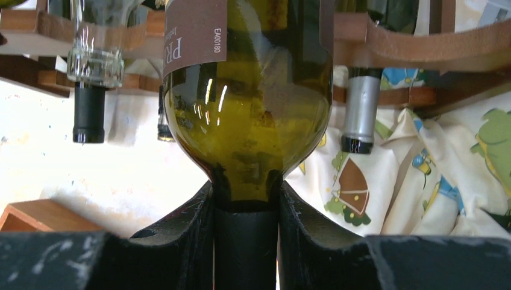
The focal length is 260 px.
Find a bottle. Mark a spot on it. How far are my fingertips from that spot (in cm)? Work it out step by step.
Where the fingertips would meet: pixel (248, 183), depth ≈ 14.9 cm
Bottle: pixel (247, 69), depth ≈ 9.4 cm
Ahead = object depth − fingertip depth = 9.4 − 14.9 = -5.5 cm
Right of the fingertips ≈ 0.1 cm
Down from the fingertips ≈ -4.8 cm
Distance = √(ahead² + right² + down²) = √((-5.5)² + 0.1² + (-4.8)²) = 7.3 cm
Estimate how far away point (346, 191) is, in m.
0.241
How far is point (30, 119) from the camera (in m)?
0.323
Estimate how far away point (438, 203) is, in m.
0.205
